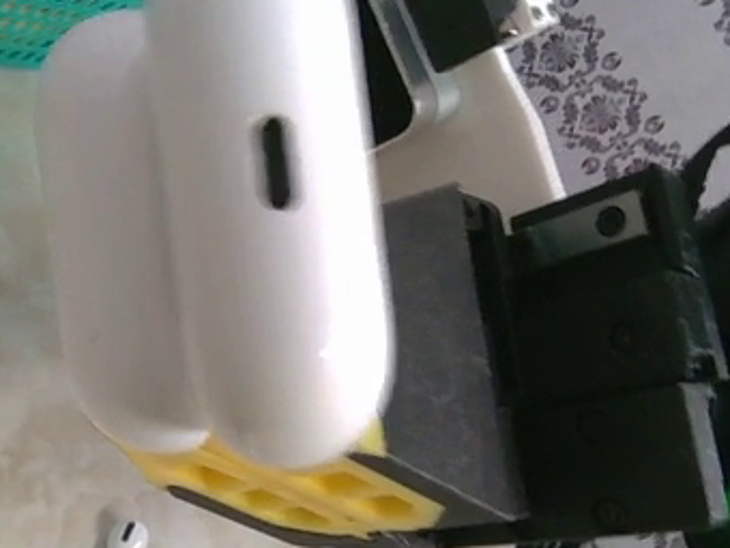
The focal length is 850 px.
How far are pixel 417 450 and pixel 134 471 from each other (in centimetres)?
25.7

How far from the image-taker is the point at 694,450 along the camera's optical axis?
0.459 ft

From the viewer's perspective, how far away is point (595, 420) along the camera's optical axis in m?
0.150

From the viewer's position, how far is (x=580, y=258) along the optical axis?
0.167 m

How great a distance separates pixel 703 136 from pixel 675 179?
21.95 inches

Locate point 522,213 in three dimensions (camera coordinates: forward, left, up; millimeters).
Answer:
(181, -33, 12)

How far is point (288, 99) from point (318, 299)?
19 mm

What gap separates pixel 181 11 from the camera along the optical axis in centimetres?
8.0

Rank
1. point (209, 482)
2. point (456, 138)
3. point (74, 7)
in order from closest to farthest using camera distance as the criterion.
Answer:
point (209, 482), point (456, 138), point (74, 7)

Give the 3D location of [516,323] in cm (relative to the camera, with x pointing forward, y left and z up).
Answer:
(16.5, -2.9, -1.0)

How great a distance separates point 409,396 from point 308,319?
0.162 ft

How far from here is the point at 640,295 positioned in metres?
0.153

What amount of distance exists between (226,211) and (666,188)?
0.353 feet

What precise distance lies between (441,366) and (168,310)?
5.6 centimetres

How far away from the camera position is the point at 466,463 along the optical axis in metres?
0.132

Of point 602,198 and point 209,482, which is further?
point 602,198

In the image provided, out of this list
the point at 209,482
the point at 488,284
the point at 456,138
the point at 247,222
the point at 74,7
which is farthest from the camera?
the point at 74,7

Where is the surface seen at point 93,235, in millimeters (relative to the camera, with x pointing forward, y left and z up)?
(91, 30, 4)

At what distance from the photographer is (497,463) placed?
139 mm

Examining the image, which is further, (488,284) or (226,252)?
(488,284)

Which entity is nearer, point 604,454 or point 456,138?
point 604,454

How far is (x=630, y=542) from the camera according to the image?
75.9 cm

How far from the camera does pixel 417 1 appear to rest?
0.609ft
